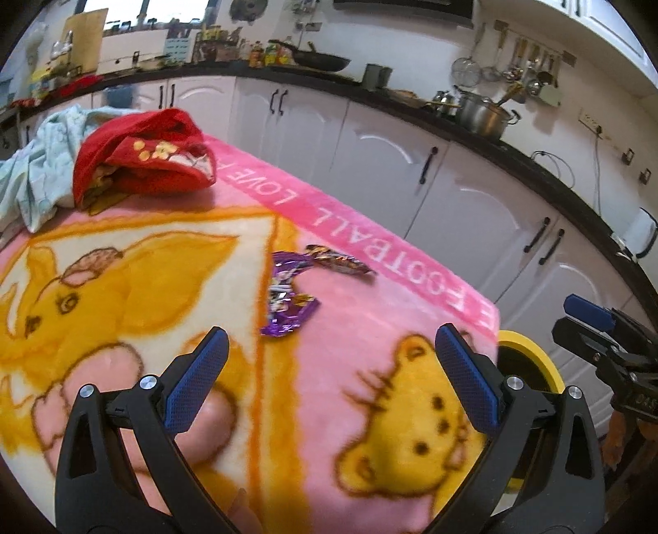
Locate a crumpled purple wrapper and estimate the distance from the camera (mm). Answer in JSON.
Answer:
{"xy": [286, 298], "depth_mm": 207}

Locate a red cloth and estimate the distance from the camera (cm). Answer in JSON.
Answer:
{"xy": [144, 158], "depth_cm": 22.4}

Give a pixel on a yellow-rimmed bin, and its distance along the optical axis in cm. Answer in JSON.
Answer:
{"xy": [531, 353], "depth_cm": 32.0}

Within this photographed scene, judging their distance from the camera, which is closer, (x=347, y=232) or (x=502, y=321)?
(x=347, y=232)

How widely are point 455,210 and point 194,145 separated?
70.4 centimetres

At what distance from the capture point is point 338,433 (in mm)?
147

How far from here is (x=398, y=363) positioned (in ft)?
0.670

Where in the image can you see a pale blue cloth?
(37, 173)

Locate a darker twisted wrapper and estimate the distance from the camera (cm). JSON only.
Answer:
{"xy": [339, 262], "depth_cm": 27.1}

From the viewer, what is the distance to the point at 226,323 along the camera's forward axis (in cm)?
19.3

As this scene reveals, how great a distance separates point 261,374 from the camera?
0.169 m

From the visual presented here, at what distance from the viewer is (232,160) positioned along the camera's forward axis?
1.426ft

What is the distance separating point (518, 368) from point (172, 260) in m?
0.557

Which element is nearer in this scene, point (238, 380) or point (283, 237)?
point (238, 380)

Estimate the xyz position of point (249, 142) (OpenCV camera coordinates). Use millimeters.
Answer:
(-438, -657, 1249)

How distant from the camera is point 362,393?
0.176 m

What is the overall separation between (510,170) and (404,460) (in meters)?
0.705

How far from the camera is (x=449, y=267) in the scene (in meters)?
0.779

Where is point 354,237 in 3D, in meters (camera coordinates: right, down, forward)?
(0.034, -0.031, 0.335)

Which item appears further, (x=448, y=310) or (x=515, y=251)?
(x=515, y=251)

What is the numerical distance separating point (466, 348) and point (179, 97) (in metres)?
1.493

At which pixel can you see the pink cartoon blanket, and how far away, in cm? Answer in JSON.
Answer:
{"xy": [370, 349], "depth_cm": 20.9}

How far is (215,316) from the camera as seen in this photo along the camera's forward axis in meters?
0.194
